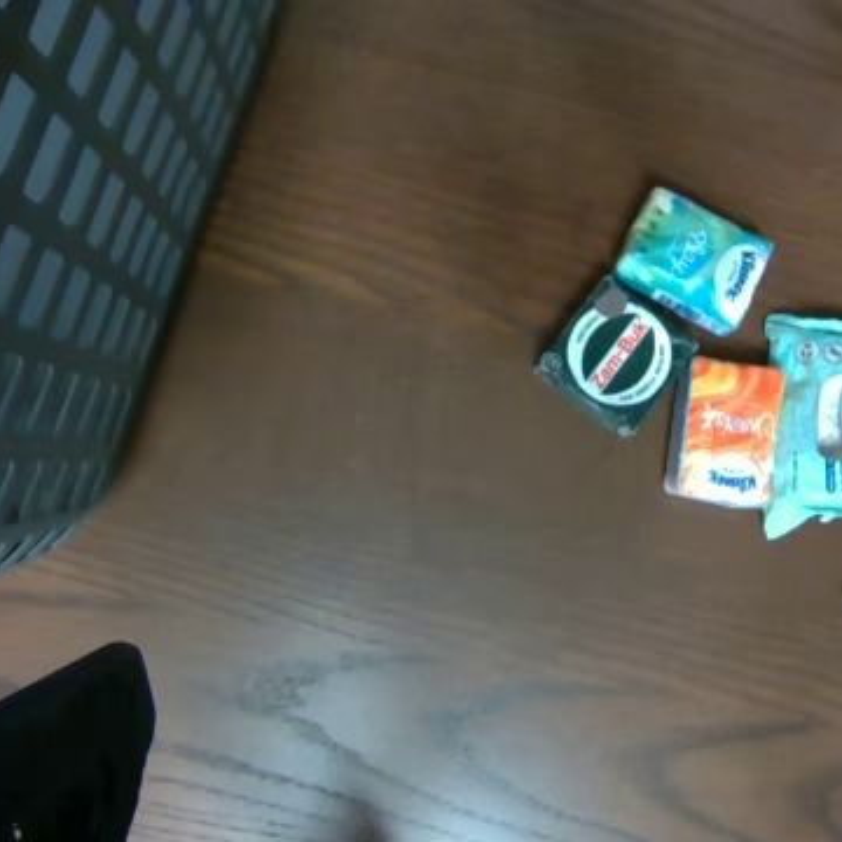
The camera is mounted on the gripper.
left or right from the jaws to the green packet at (616, 359)	right
forward reach from the jaw tips to the green packet at (616, 359)	30.7 cm
